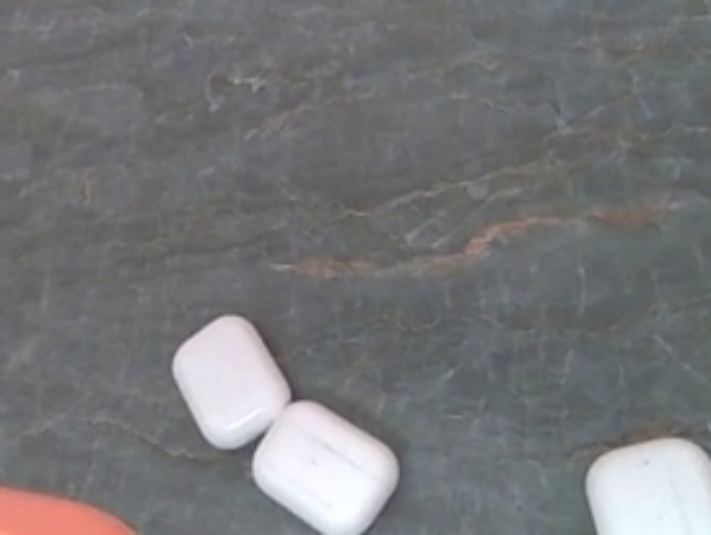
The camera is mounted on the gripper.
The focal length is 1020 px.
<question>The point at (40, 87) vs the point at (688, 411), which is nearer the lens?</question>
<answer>The point at (688, 411).</answer>
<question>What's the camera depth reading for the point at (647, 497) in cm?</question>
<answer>38.0 cm.</answer>
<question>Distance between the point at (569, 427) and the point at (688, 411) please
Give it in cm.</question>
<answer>4.4 cm.</answer>
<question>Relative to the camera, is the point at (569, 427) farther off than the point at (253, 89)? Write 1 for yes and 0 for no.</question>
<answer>0</answer>
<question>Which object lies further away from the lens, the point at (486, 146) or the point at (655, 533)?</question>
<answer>The point at (486, 146).</answer>
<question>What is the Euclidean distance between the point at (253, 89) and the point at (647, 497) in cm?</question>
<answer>29.5 cm.</answer>
